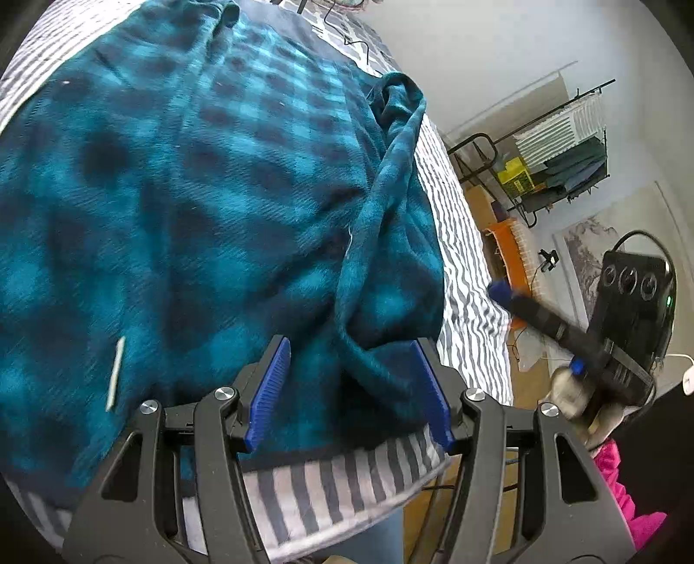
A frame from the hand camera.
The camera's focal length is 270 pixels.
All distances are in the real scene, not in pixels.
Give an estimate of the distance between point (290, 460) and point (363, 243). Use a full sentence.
A string stretched from point (290, 460) to point (363, 243) would measure 14.9 centimeters.
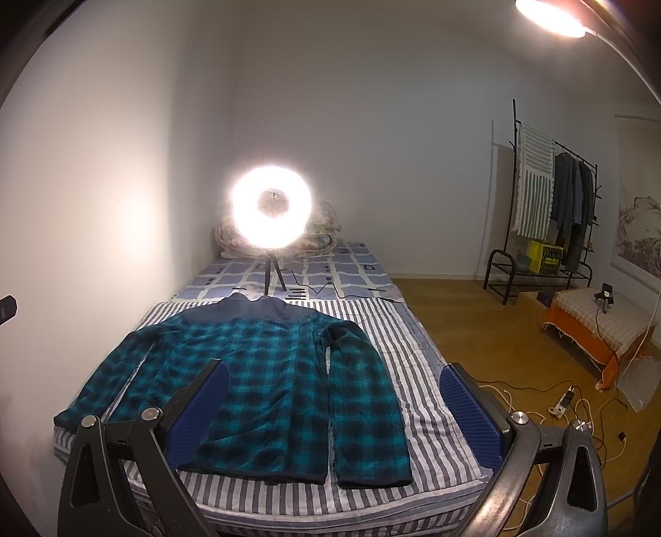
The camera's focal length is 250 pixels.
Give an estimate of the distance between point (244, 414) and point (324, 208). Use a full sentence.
A string stretched from point (244, 414) to point (324, 208) would measure 125.0 centimeters.
